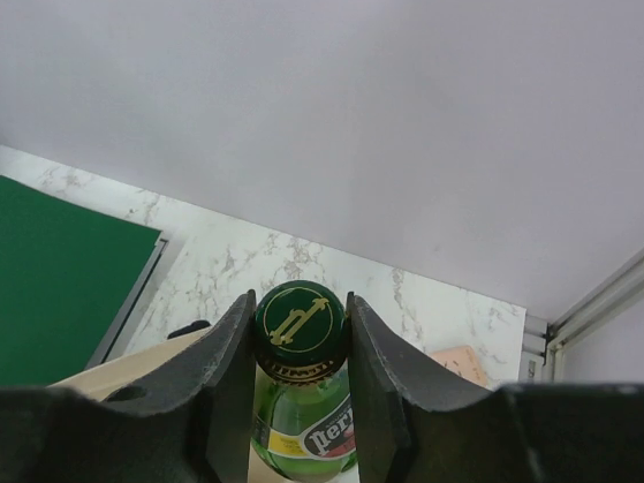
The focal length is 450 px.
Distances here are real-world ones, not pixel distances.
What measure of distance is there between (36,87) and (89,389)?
0.503 m

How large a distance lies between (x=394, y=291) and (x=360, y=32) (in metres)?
0.389

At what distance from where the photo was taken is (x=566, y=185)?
475 millimetres

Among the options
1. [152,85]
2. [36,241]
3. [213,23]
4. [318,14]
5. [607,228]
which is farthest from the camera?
[36,241]

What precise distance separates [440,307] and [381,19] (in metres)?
0.422

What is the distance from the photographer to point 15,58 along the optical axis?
1.987 feet

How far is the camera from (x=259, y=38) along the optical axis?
454mm

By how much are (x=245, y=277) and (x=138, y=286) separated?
6.20 inches

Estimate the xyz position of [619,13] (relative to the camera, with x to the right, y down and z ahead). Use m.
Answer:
(0.217, -0.167, 0.333)

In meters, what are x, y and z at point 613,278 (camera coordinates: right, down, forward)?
(0.357, 0.045, 0.557)

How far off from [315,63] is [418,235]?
280mm

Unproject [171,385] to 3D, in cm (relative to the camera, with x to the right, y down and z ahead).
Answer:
(-2.5, 2.4, 7.5)

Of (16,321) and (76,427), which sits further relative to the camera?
(16,321)

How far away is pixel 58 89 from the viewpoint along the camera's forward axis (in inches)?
24.84

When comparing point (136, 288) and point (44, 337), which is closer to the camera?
point (44, 337)

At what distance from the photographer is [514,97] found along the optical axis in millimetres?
415

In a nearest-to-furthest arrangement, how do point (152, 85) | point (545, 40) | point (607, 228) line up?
point (545, 40) < point (607, 228) < point (152, 85)

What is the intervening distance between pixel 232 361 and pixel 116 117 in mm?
644

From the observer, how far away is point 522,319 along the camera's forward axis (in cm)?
66.9

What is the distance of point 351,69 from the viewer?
1.470 ft

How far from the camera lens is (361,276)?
2.292ft

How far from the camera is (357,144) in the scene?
0.527 meters

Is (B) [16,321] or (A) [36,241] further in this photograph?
(A) [36,241]
